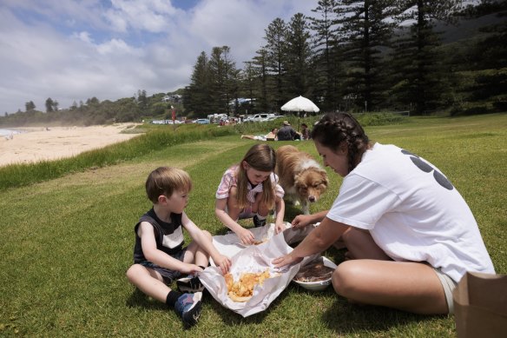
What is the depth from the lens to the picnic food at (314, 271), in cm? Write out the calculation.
Opposite edges: (293, 278), (334, 269)
Real size across the view ≈ 35.7 cm
Size in pixels = √((334 - 293)² + (278 - 269)²) = 42 px
Focal length ≈ 330 px
Depth = focal length × real size / size in pixels = 330 × 35.7 / 42 = 280.5 cm
